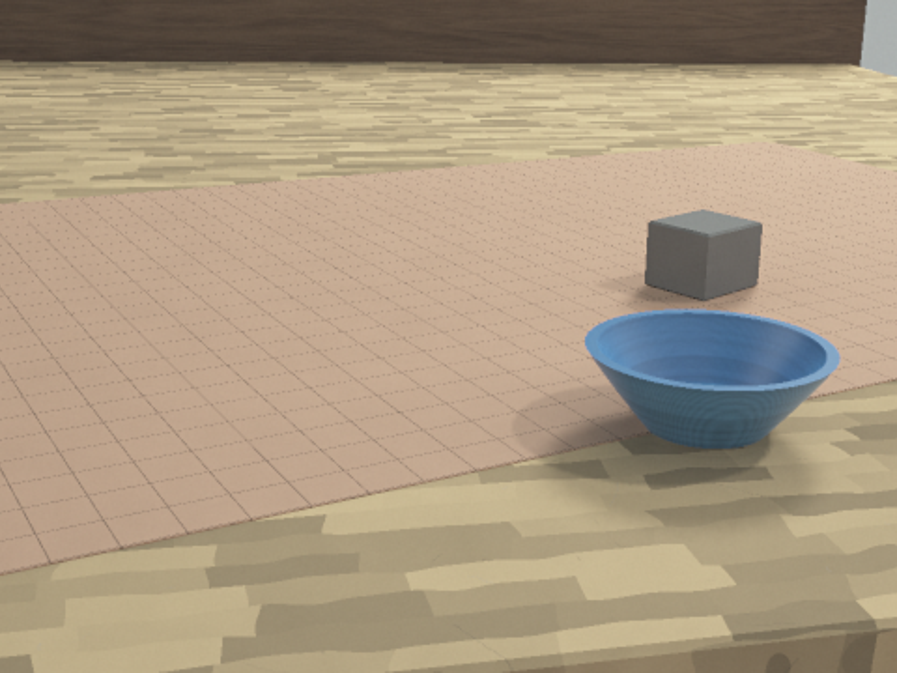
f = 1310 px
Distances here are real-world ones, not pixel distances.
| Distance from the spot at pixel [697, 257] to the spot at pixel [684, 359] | 12.1 cm |
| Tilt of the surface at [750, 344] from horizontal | 53° |
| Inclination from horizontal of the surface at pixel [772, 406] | 53° |
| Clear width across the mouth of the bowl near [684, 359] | 7.4 cm |
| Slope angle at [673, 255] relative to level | 90° |
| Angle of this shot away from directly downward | 72° |
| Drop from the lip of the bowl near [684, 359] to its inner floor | 2.0 cm |
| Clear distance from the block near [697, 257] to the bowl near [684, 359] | 10.2 cm |
